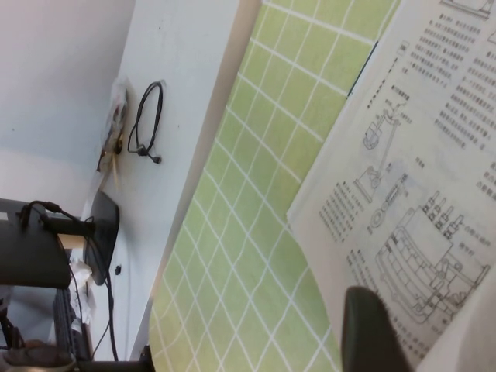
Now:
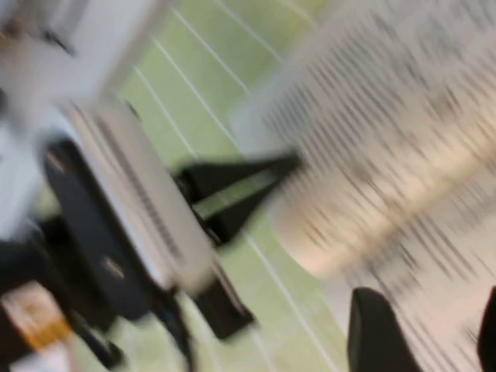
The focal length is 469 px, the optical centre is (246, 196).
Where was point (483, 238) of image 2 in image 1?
out of view
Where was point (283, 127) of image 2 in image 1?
[336, 220]
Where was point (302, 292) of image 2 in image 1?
out of view
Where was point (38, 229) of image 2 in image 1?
moved
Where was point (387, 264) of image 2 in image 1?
out of view
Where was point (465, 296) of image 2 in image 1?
out of view
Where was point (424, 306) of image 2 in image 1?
out of view
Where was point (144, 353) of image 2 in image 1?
out of view
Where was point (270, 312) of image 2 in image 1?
out of view
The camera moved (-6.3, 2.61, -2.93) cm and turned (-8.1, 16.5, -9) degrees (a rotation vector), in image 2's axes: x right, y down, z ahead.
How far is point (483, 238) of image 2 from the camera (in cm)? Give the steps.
Same point in image 1: out of view, so can't triangulate
Depth by eye ~ 24.6 cm
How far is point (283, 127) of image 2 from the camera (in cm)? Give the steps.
Same point in image 1: (336, 220)
Lens distortion: small
Without the rotation = (336, 220) rotated by (8.1, -16.5, 9) degrees = (200, 157)
Parallax in x = 200 - 283 = -83 px
Pixels from centre = 200 - 246 = -46 px
Depth = (focal length * move right - pixels from centre * move ahead) / parallax = (469 * (-6.3) - (-46) * (-2.93)) / (-83) = (-2954.7 - 134.78) / (-83) = -3089.48 / (-83) = 37.2 cm
